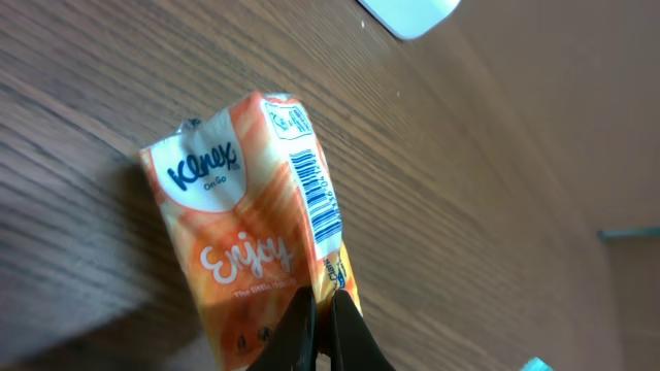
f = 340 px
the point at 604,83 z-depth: 18 in
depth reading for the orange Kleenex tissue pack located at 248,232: 4 in
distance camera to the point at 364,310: 8 in
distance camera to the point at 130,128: 6 in
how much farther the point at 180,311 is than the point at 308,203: 2 in
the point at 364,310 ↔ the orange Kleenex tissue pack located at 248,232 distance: 6 in
